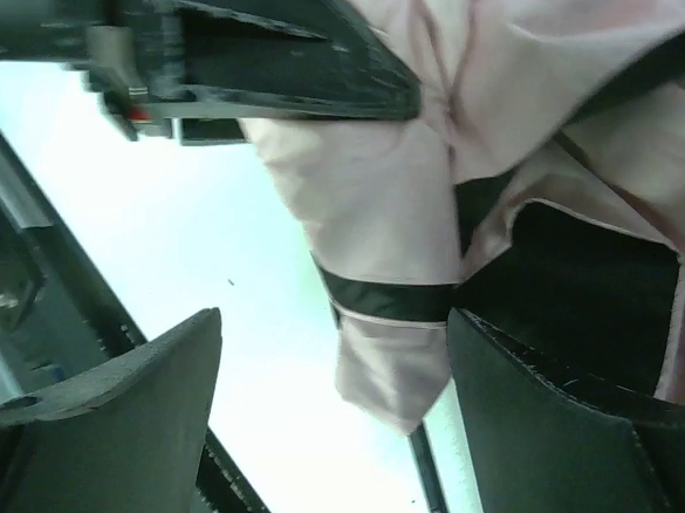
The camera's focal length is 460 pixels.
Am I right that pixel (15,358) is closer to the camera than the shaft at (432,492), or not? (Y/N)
N
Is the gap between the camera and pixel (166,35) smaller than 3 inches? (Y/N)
N
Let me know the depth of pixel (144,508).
It's 8.8 centimeters away.
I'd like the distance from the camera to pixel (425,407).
Looks like 16.1 centimeters.
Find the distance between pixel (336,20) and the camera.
Pixel (336,20) sits about 15.2 centimeters away.
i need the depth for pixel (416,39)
16.3 centimeters, roughly.
